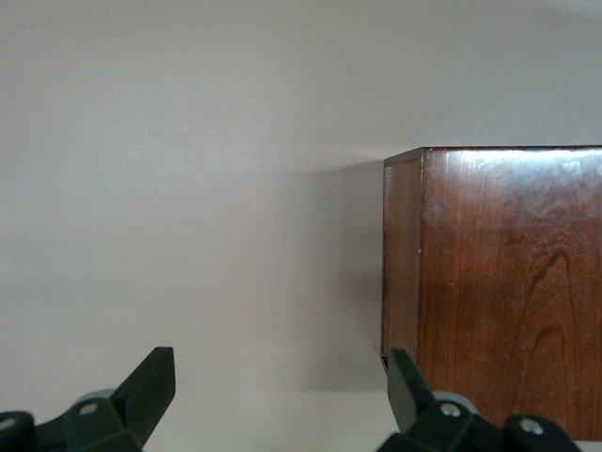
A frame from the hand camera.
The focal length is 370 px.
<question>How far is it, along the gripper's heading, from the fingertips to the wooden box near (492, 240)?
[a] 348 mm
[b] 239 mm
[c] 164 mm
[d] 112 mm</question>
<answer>b</answer>
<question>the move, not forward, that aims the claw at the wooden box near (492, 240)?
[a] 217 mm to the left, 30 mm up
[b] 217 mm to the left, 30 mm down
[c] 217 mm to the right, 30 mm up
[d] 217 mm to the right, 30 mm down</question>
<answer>c</answer>
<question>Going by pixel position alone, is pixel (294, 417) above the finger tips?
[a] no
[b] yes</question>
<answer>a</answer>
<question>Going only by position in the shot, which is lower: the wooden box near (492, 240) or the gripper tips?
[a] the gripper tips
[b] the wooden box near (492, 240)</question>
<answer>a</answer>
